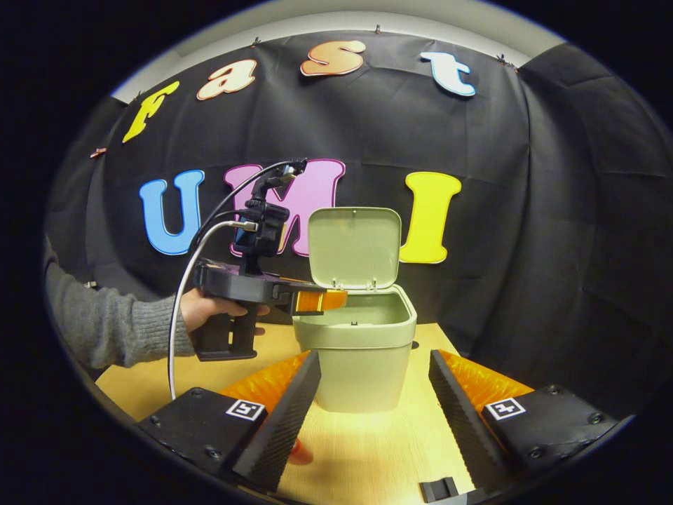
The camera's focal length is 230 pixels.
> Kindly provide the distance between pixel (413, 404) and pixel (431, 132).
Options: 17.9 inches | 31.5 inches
31.5 inches
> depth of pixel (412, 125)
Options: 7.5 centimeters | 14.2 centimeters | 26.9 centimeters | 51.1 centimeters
51.1 centimeters
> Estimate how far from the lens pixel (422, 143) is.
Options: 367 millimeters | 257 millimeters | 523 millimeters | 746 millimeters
523 millimeters
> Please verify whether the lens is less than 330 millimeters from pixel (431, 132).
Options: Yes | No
No
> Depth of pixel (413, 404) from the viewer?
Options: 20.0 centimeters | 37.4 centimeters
37.4 centimeters
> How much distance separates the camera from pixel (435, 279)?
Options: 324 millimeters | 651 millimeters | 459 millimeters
651 millimeters
